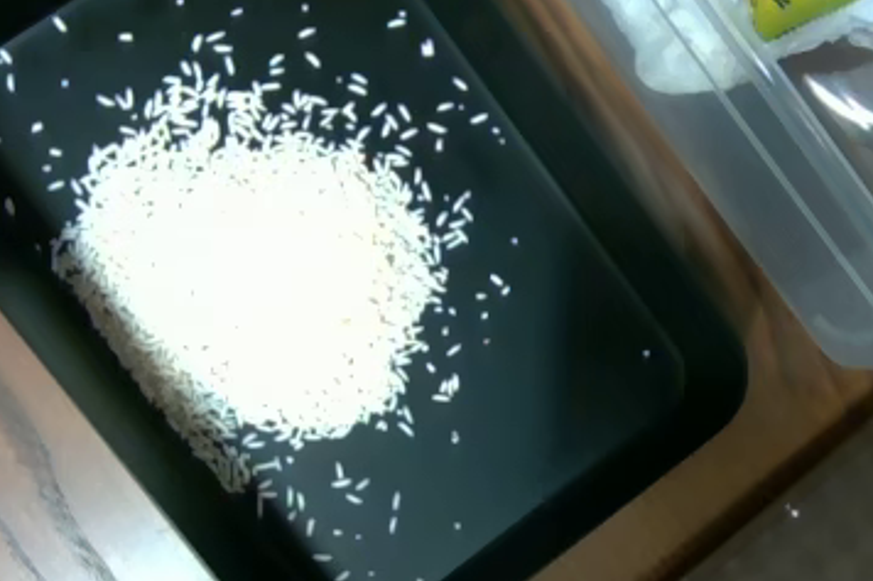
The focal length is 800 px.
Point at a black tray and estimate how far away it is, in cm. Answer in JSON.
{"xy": [606, 373], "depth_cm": 30.8}
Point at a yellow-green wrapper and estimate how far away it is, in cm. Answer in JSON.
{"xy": [790, 6], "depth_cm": 27.5}
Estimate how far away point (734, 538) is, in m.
0.315
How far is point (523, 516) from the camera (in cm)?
30.3
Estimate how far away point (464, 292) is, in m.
0.301
